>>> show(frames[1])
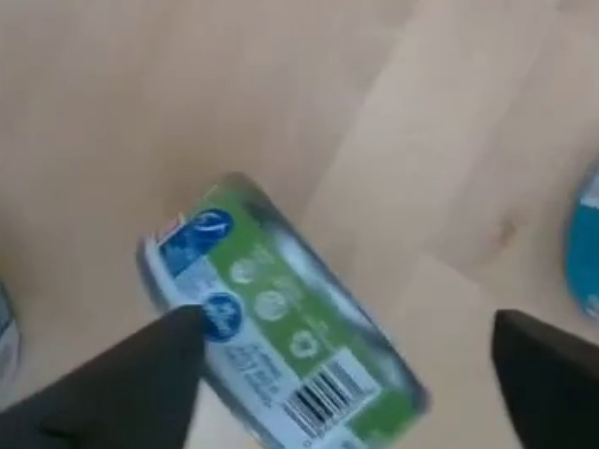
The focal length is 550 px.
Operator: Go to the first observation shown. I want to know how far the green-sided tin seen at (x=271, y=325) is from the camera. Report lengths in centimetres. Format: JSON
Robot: {"answer_cm": 10.6}
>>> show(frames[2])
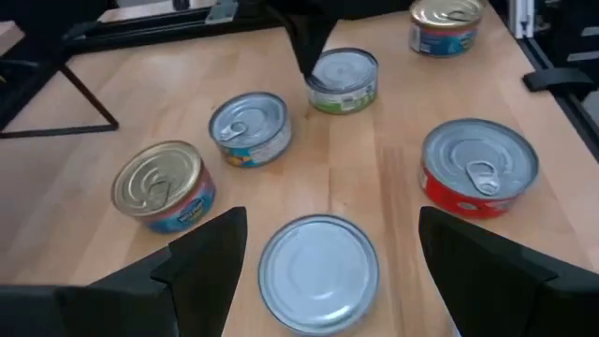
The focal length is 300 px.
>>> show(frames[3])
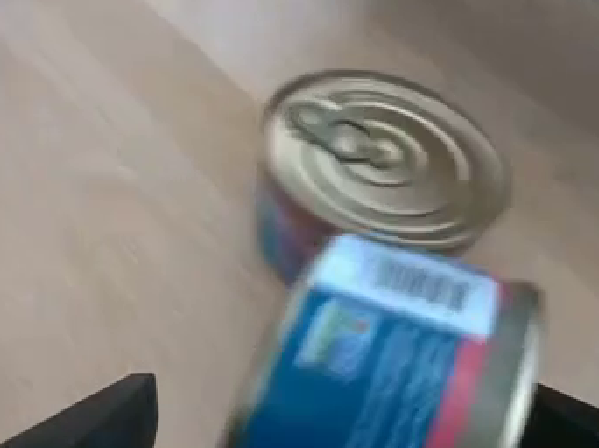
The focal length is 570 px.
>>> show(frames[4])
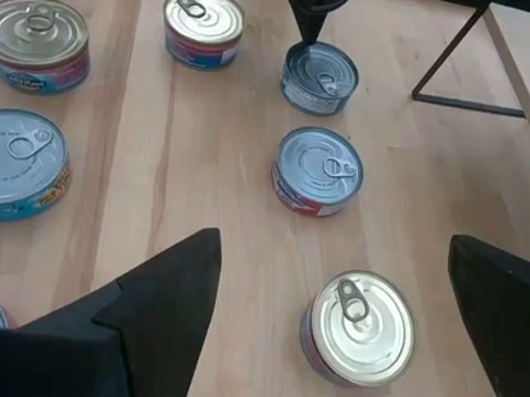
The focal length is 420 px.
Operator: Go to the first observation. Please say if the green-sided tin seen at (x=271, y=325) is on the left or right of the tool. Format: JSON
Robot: {"answer": "left"}
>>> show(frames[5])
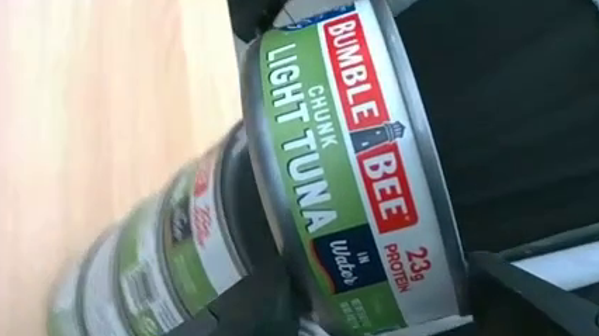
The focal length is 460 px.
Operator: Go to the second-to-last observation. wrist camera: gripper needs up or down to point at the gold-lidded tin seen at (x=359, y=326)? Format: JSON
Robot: {"answer": "down"}
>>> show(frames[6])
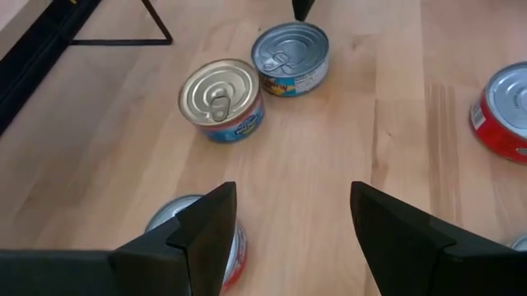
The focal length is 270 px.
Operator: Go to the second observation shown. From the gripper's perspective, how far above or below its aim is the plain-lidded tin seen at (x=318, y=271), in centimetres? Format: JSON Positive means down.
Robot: {"down_cm": 8.3}
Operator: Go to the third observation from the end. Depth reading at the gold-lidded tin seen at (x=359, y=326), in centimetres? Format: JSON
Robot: {"answer_cm": 31.3}
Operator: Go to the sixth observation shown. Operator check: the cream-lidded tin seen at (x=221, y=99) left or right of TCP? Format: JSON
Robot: {"answer": "left"}
